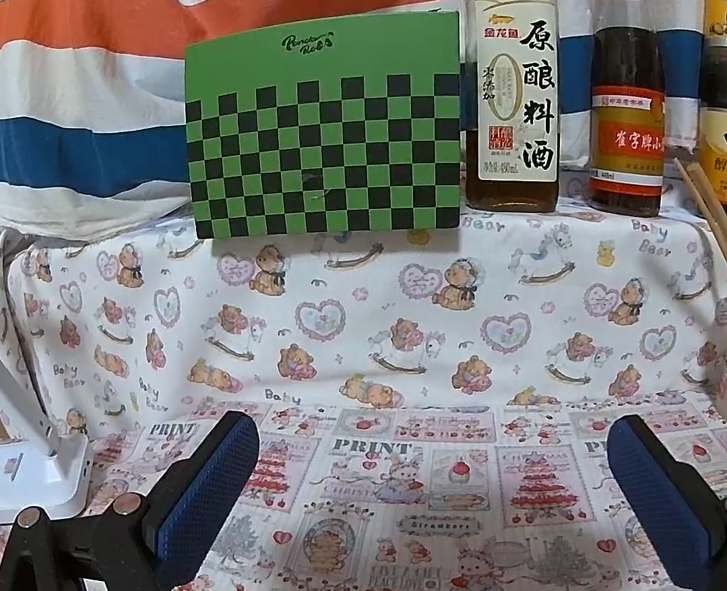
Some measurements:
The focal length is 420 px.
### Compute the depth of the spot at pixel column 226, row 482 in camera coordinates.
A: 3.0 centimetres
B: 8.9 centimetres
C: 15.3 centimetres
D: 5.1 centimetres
B

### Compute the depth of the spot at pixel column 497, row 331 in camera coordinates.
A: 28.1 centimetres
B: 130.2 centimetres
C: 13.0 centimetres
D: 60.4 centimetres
A

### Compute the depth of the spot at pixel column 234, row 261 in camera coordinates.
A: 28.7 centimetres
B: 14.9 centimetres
A

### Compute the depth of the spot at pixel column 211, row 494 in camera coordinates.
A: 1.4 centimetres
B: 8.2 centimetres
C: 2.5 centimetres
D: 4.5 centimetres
B

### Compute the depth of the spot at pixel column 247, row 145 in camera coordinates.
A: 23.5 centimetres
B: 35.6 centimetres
A

